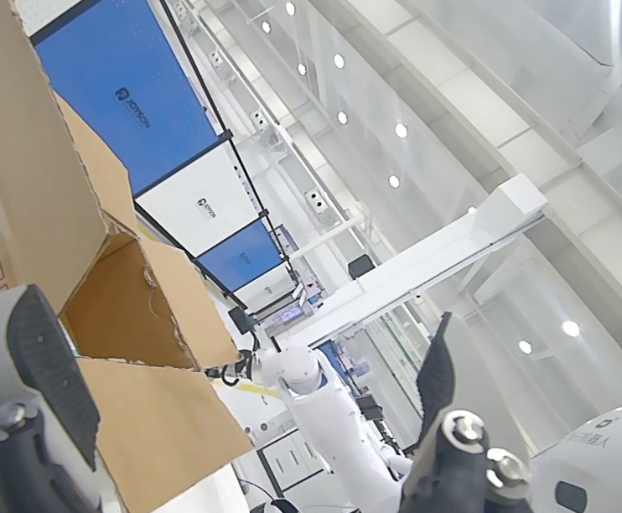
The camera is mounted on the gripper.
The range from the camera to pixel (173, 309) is 0.56 meters.
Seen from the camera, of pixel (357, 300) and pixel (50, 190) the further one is pixel (357, 300).
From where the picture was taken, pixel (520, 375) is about 6.63 meters away.
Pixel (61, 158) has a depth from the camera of 0.24 meters.
